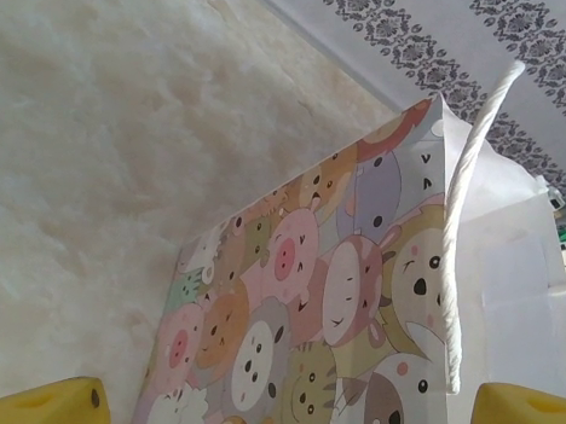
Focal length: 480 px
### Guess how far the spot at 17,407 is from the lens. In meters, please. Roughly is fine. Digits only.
0.08

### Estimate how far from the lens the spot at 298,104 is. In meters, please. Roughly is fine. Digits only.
0.60

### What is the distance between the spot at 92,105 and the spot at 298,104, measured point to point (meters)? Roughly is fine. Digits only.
0.27

